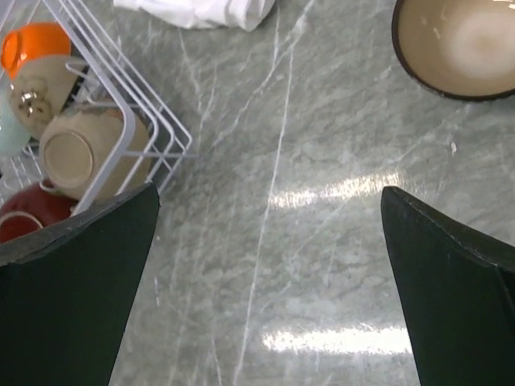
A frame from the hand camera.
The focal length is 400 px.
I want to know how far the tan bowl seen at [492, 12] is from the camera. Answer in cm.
29.1cm
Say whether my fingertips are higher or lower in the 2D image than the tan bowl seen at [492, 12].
lower
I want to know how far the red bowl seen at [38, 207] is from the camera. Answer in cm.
41.4cm
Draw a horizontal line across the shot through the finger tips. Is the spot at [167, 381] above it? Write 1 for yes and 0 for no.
0
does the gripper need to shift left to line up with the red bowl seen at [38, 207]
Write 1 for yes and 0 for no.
1
